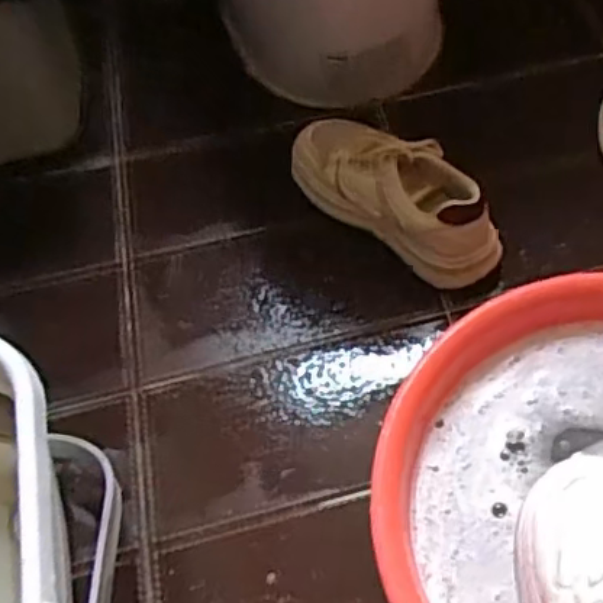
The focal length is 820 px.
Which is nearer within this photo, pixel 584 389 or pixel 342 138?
pixel 584 389

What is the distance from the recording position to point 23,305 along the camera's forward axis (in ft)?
3.056

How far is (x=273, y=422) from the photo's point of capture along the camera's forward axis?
30.13 inches

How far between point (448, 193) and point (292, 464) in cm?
30.6

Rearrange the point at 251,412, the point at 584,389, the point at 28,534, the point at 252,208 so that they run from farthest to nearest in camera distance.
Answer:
the point at 252,208 > the point at 251,412 > the point at 584,389 > the point at 28,534

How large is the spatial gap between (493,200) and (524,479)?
0.356 m

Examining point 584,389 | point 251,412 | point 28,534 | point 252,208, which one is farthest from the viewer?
point 252,208

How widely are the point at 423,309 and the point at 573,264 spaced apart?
167 millimetres

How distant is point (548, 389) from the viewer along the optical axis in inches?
25.58

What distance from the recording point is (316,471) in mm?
729

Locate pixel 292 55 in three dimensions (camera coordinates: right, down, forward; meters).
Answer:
(-0.008, -0.276, 0.917)

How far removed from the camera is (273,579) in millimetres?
686

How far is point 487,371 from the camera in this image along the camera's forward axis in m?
0.663

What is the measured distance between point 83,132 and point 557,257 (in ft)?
1.812

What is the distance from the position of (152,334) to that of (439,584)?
39.0cm

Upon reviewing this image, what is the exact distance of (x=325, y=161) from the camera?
84.4cm

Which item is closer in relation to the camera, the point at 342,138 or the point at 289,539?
the point at 289,539

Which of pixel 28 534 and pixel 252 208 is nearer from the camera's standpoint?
pixel 28 534

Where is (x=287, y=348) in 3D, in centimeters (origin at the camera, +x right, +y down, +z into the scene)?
(-0.9, 4.4, 80.8)

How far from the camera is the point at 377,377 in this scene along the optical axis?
762mm

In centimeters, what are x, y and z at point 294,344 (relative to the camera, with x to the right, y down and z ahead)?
(-0.3, 4.0, 80.8)

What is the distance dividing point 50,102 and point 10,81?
0.044 meters

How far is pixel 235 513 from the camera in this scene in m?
0.724
